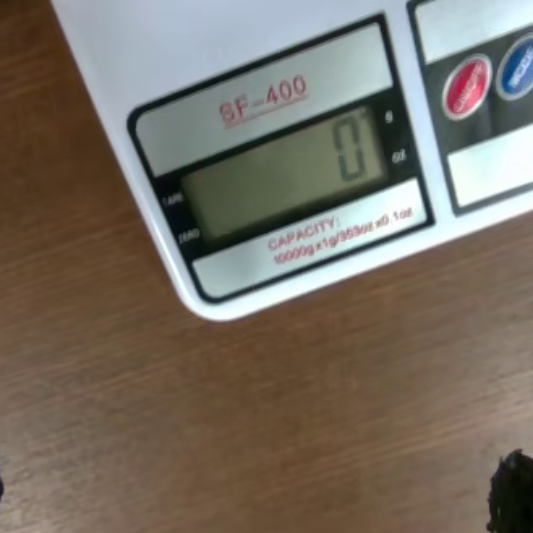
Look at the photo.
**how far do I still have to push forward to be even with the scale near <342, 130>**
0.07 m along the approach axis.

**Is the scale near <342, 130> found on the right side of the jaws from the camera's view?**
yes

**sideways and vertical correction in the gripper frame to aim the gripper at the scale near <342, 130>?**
It's 0.02 m right and 0.05 m up in the gripper's frame.

